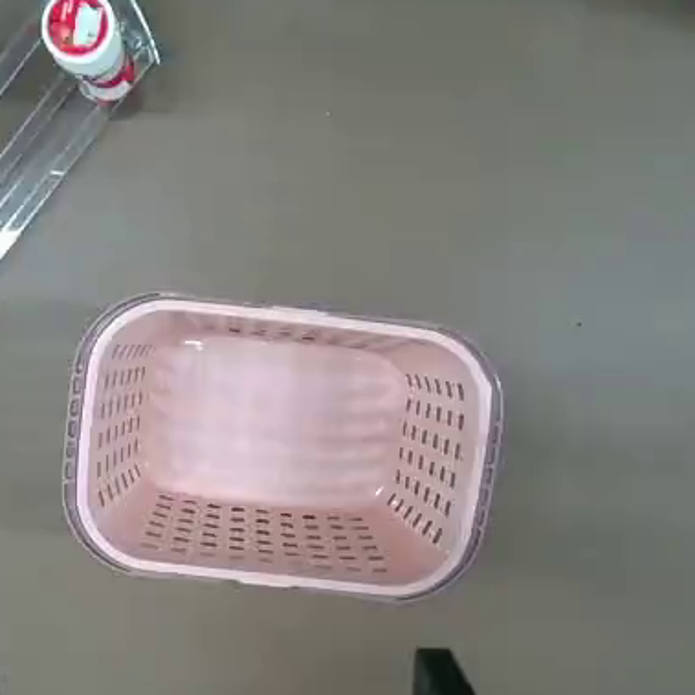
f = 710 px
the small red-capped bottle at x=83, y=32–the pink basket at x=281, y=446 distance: 15 inches.
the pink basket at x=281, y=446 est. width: 8 inches.
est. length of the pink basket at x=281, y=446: 12 inches.
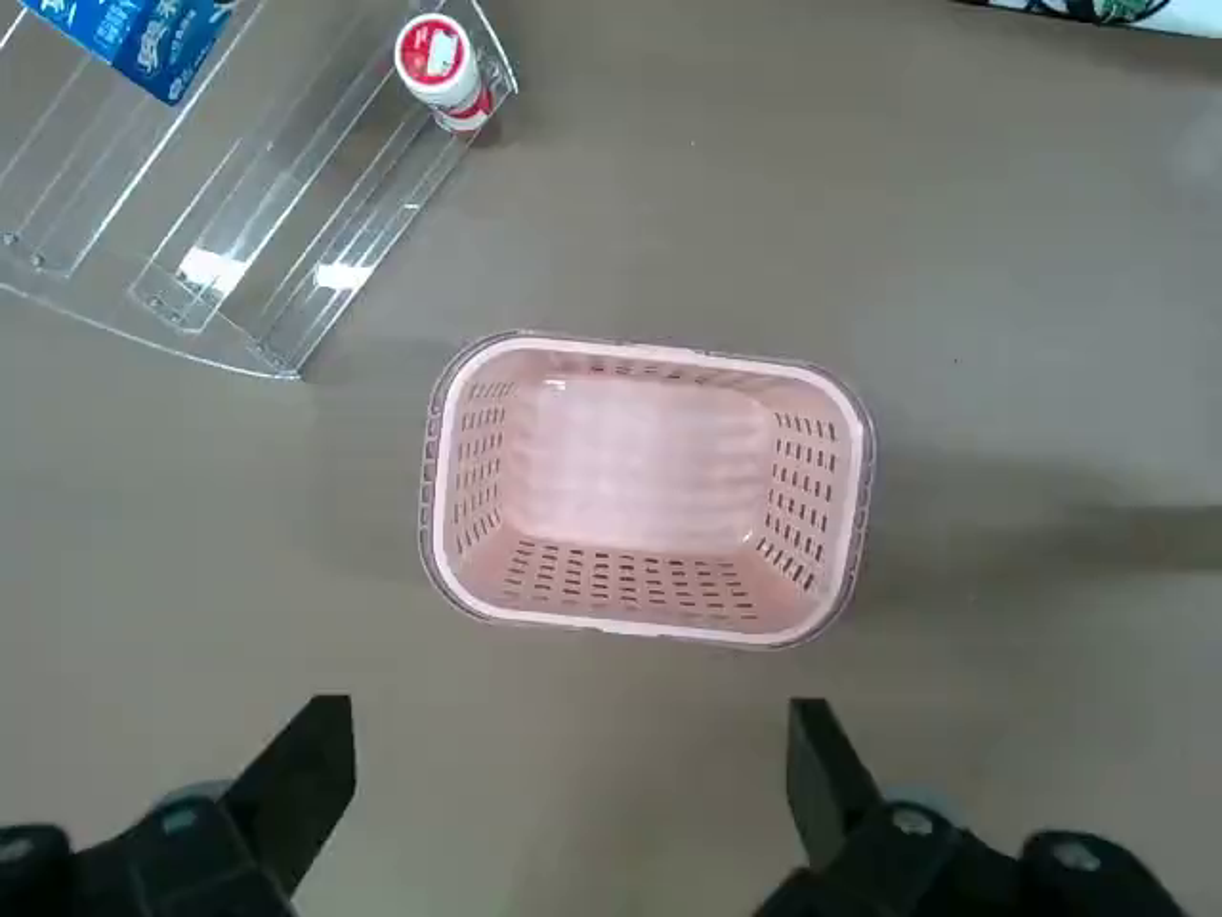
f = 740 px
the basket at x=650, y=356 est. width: 8 inches.
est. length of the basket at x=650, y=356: 12 inches.
